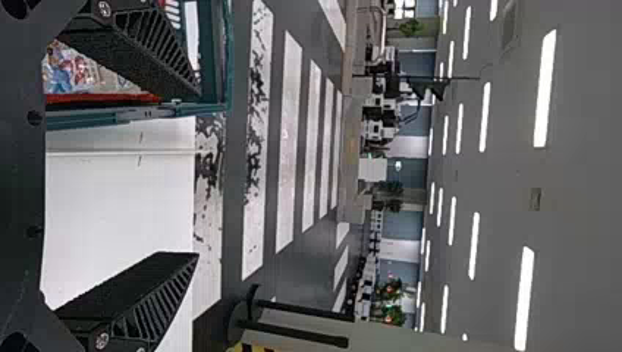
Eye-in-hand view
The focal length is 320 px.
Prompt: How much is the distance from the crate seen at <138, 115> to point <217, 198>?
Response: 6.2 ft

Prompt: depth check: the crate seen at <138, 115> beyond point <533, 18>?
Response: No

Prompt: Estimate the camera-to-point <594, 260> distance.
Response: 8.1 ft

